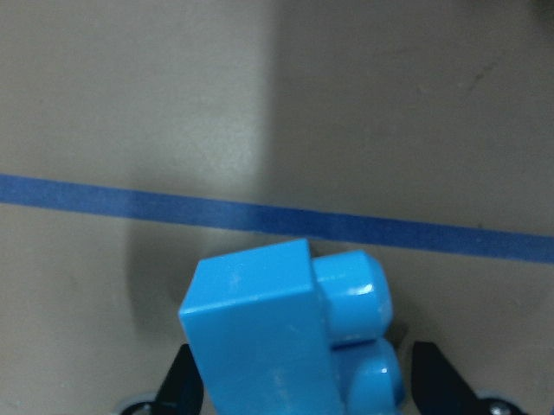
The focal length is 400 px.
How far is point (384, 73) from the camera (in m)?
0.12
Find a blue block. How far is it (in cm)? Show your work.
Position in the image: (275, 320)
Endpoints: (190, 346), (389, 320)
Apparent size = sqrt((389 - 190)**2 + (346 - 320)**2) = 201 px
True size ~ 5.6 cm
Distance from the camera = focal length * true size / apparent size = 400 * 5.6 / 201 = 11.1 cm
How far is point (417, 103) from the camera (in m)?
0.12
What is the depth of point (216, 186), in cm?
12.9
